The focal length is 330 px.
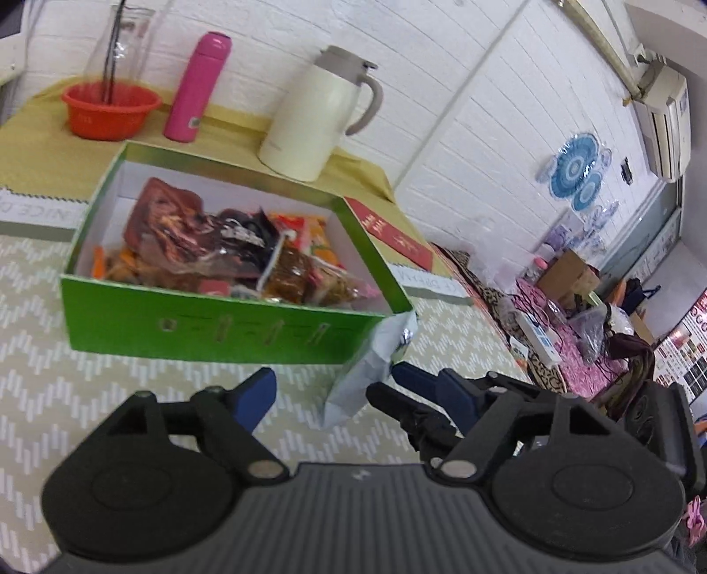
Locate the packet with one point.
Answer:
[371,366]

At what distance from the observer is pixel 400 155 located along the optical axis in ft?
2.559

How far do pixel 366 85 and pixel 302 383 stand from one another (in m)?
0.634

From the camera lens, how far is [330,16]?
46.8 centimetres

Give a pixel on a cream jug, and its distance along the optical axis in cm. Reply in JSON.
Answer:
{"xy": [318, 118], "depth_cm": 52.1}

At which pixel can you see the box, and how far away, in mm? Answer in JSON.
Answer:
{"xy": [220, 326], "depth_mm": 202}

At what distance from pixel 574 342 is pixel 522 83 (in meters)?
1.001

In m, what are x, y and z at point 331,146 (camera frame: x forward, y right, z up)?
(0.578, -0.062, 0.280)

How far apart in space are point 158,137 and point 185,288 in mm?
432

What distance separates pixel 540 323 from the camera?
3.448ft

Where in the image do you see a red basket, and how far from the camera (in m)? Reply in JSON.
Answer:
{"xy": [110, 110], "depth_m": 0.298}

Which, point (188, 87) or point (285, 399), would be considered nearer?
point (285, 399)

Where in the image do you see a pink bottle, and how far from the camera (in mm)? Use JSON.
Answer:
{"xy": [196, 88], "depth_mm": 416}

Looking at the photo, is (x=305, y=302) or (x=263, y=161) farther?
(x=263, y=161)

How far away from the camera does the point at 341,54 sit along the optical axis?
1.523ft

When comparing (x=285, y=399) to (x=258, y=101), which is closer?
(x=285, y=399)

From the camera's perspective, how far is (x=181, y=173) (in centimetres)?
30.4

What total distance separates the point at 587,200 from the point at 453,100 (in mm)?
1000

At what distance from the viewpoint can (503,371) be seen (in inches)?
18.01

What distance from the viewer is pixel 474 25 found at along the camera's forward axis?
55.5cm

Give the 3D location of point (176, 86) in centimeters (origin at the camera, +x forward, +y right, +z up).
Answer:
(45.4, -35.4, 39.3)

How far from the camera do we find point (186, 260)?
0.710ft
